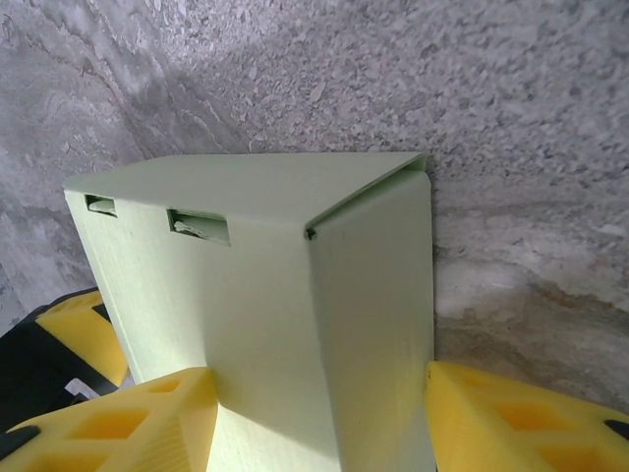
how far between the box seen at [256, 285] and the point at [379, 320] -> Approximately 2.5 cm.
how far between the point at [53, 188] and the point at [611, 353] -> Approximately 30.4 cm.
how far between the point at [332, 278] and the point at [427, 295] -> Approximately 3.6 cm.
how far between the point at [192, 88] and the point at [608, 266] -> Approximately 12.1 cm.
